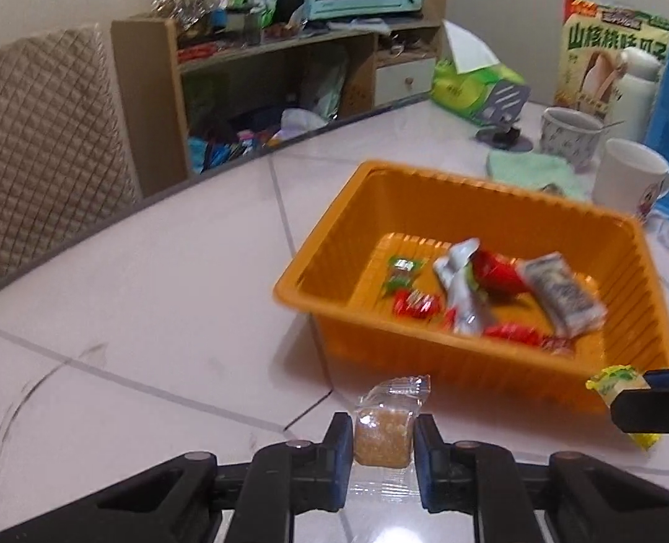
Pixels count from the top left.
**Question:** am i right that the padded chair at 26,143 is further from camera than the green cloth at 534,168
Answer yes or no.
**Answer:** Yes.

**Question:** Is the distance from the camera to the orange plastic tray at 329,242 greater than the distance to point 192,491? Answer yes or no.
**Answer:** Yes.

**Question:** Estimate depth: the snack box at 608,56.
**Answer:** Approx. 58.9 centimeters.

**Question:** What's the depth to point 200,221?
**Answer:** Approx. 48.8 centimeters.

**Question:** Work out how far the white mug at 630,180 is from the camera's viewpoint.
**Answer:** Approx. 43.5 centimeters.

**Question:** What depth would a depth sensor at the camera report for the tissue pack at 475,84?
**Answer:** Approx. 66.9 centimeters.

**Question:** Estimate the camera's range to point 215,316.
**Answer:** Approx. 37.8 centimeters.

